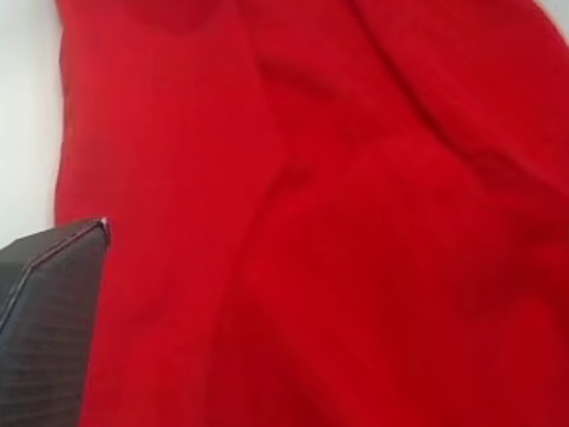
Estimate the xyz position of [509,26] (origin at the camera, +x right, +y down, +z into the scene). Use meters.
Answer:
(0.085, -0.071, 0.256)

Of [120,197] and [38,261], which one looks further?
[120,197]

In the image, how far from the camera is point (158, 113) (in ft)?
0.773

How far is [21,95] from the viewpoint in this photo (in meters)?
0.248

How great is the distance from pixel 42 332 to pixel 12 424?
0.011 metres

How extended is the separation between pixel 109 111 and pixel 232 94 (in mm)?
44

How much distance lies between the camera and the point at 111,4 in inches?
10.38

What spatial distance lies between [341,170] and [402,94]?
0.135ft

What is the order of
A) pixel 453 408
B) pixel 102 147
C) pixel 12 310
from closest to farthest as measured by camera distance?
1. pixel 12 310
2. pixel 453 408
3. pixel 102 147

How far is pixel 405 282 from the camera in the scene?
7.62 inches

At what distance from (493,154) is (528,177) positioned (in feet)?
0.042

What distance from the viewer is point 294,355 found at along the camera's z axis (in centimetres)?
17.4

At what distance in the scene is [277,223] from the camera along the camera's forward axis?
20.5 centimetres

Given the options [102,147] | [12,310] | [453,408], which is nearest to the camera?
[12,310]

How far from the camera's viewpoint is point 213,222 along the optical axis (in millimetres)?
206

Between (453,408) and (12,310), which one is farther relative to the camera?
(453,408)

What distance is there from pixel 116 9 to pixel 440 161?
0.454 ft

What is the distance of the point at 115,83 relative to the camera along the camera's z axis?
0.803 ft

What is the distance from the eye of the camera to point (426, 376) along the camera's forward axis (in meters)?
0.174

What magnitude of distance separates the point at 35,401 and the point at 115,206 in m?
0.149

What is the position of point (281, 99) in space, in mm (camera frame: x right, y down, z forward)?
(-1, -40, 236)

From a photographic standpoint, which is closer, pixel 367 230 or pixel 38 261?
pixel 38 261

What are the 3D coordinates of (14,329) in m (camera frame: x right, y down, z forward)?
(-0.027, 0.011, 0.066)
